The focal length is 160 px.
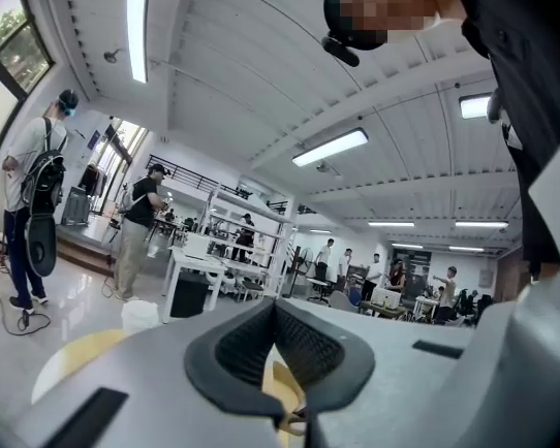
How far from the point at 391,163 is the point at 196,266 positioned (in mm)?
3172

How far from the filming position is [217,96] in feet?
5.65

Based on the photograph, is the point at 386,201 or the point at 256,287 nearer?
the point at 256,287

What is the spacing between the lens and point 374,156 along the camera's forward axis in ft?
7.22

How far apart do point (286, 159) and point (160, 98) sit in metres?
2.54

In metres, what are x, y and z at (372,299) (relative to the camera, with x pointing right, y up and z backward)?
(1.605, -1.308, -2.341)

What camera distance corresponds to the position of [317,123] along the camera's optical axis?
5.787ft

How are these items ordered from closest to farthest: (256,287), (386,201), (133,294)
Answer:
1. (133,294)
2. (256,287)
3. (386,201)

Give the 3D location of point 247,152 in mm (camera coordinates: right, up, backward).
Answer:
(-675, 1515, -3071)

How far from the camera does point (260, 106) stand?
183.9 centimetres

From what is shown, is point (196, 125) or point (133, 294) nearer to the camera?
point (133, 294)

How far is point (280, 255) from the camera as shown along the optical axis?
3.90 metres

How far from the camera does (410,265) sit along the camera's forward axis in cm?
489.2

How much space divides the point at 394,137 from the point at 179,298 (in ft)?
11.17

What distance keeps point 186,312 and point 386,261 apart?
244.72 inches

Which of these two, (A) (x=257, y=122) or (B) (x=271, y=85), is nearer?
(B) (x=271, y=85)

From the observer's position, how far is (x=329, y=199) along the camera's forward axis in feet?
13.05

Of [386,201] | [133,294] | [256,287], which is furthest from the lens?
[386,201]

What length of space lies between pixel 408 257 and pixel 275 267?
513.1cm

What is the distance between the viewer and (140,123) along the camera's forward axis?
78.69 inches

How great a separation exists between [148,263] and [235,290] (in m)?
1.98

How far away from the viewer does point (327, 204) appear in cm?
475.8

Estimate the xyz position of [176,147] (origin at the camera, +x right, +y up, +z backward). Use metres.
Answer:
(-4.770, 3.589, -5.958)
